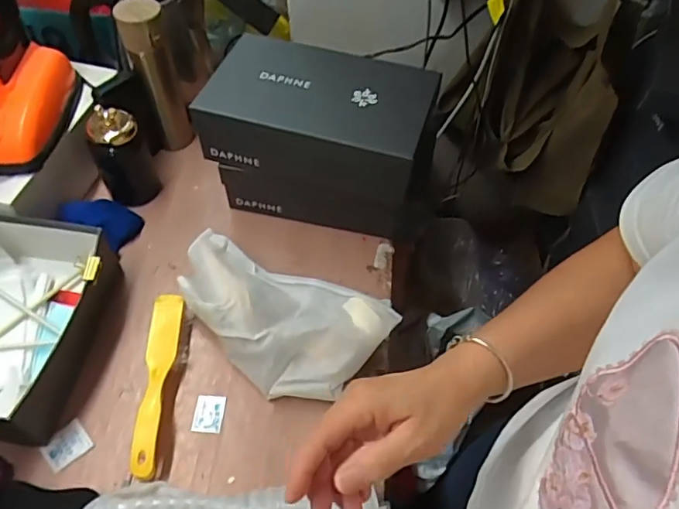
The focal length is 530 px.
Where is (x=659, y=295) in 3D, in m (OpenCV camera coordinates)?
(0.172, 0.022, 0.285)

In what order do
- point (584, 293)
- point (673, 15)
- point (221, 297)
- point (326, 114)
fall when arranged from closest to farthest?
point (584, 293)
point (221, 297)
point (326, 114)
point (673, 15)

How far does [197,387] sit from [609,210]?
2.422 feet

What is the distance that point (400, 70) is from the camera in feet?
2.42

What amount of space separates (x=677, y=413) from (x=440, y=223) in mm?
912

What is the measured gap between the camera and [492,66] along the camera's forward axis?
0.87 meters

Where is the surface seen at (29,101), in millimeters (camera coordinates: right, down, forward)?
(-426, -210, 729)

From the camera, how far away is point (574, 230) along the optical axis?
0.99 meters

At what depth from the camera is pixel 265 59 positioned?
2.297 feet

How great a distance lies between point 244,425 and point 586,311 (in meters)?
0.43

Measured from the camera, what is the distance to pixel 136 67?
774mm

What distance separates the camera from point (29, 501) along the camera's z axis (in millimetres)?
565

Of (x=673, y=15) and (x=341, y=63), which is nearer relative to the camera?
(x=341, y=63)

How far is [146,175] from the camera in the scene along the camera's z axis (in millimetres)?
802

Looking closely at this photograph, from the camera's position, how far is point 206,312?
2.140 feet

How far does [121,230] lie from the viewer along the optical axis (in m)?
0.78

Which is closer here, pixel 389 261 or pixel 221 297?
pixel 221 297

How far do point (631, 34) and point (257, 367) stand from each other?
73.6 cm

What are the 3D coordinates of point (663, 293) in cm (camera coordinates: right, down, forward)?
(17.3, 2.1, 28.3)

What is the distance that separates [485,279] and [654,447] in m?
0.87

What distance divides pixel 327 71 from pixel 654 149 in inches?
21.49

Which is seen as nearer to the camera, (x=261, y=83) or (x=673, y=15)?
(x=261, y=83)

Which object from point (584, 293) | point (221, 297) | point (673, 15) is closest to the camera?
point (584, 293)
